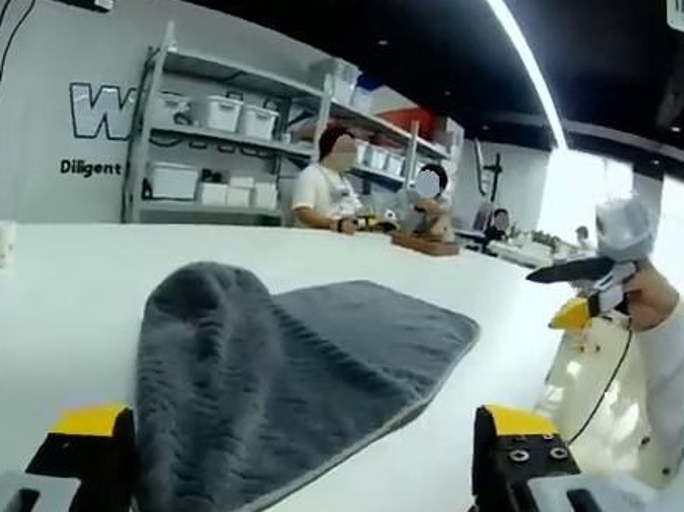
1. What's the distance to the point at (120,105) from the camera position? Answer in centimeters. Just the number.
202.3
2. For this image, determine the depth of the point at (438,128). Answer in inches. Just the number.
205.4
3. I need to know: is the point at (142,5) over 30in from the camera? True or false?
True
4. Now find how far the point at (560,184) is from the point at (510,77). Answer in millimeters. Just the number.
2720
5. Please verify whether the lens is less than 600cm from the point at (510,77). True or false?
True
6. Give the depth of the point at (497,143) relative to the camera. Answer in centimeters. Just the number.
602.1
